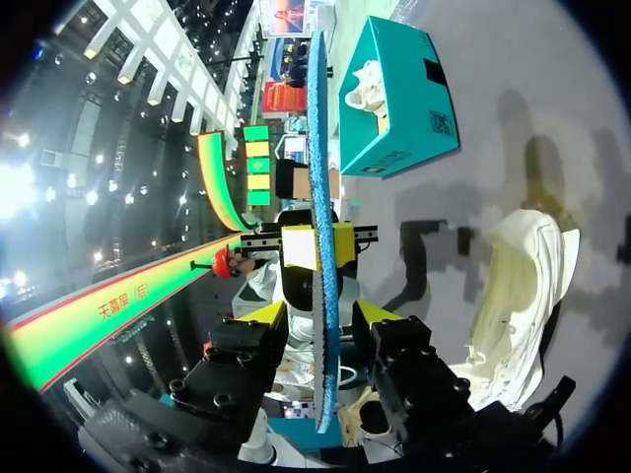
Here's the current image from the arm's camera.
Comparing the surface at (367,278) with the surface at (486,142), the nearer to the camera is the surface at (486,142).
The distance of the surface at (486,142) from the surface at (262,128) is about 7.98 meters.
The surface at (157,178) lies at roughly 4.58 meters from the camera.
The actual distance between the surface at (163,310) and the surface at (243,200) is close to 4.88 meters.
